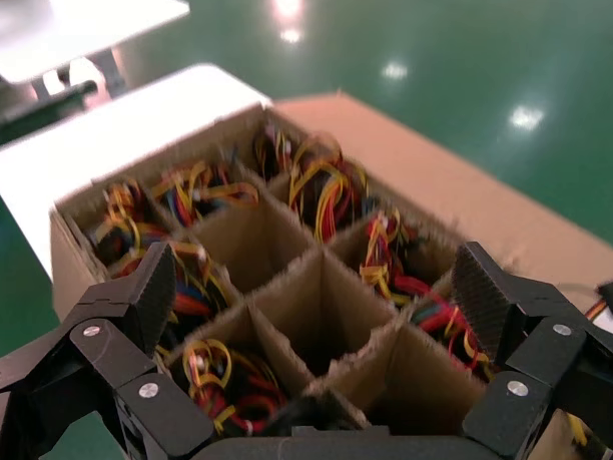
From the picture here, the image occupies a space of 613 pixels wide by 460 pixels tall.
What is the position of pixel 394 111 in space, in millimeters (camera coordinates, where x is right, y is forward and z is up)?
(404, 2055, 550)

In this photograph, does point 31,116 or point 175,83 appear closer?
point 175,83

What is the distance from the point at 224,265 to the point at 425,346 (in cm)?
21.6

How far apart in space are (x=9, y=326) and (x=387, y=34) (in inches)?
92.93

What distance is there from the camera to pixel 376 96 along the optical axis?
2143mm

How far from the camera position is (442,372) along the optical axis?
0.324 metres

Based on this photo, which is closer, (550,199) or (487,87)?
(550,199)

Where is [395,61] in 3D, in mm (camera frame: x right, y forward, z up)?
(468, 2352, 896)

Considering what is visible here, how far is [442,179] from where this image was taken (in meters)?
0.443

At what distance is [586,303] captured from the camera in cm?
35.9

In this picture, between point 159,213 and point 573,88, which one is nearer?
point 159,213

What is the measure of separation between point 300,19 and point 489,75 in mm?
1197

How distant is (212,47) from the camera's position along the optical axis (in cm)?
251.7

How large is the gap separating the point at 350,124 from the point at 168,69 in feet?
7.129

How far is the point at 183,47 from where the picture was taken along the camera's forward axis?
2.527m

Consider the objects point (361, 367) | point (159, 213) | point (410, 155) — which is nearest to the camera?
point (361, 367)

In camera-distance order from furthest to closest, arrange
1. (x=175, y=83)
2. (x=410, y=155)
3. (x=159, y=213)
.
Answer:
(x=175, y=83) > (x=410, y=155) > (x=159, y=213)

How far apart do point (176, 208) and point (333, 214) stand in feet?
0.478

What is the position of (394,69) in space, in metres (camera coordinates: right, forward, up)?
(0.453, 2.302, 0.836)

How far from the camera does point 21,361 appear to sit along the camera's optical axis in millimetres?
89

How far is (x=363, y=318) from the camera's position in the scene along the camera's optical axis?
1.227ft

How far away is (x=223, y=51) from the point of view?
8.131ft

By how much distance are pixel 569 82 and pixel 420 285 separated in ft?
7.412
